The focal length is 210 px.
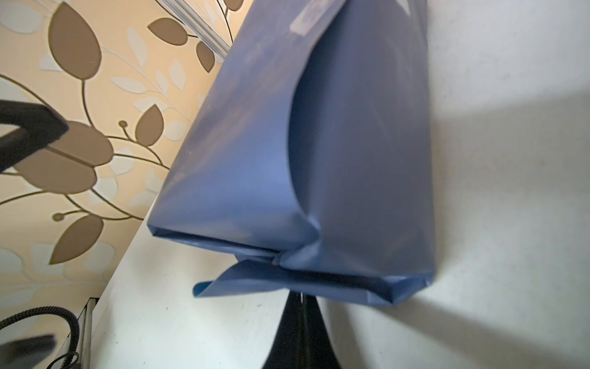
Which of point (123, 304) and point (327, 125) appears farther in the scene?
point (123, 304)

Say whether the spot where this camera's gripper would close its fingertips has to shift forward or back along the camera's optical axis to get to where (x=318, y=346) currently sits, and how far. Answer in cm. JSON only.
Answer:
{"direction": "back", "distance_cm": 3.3}

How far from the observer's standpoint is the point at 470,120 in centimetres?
9.6

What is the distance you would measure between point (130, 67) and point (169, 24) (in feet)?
0.564

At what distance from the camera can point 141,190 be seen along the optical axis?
1.787 feet

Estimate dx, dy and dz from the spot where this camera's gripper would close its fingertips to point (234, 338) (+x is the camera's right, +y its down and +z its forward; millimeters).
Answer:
(-44, 49, 44)

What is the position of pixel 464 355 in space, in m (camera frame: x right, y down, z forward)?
(0.053, 0.054, 0.067)

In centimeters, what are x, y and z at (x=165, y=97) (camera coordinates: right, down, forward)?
(-38.7, -21.9, 58.3)

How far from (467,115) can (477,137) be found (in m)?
0.013

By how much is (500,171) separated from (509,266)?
34 mm

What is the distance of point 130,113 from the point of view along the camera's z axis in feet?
1.732

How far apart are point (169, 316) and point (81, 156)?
0.484m

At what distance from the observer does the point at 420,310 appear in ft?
0.261

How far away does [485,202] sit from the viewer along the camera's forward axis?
3.14 inches

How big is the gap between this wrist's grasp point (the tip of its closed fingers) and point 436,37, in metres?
0.166

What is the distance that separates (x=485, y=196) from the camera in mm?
81

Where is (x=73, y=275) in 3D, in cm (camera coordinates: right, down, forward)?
(-51.0, 20.0, 45.8)

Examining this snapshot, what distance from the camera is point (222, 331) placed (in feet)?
0.485

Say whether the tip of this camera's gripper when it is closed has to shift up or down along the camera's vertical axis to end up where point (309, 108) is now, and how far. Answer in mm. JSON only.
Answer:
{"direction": "up", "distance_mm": 69}

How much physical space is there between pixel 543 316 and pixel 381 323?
0.049 meters

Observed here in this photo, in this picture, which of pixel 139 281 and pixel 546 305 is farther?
pixel 139 281

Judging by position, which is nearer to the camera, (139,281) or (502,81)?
(502,81)

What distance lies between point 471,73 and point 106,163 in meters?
0.683

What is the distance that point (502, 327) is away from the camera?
6.4 centimetres

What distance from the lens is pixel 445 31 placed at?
0.424ft

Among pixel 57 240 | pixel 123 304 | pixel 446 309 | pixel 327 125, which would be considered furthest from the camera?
pixel 57 240

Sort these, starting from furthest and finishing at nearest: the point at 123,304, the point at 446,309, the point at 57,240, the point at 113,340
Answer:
the point at 57,240 → the point at 123,304 → the point at 113,340 → the point at 446,309
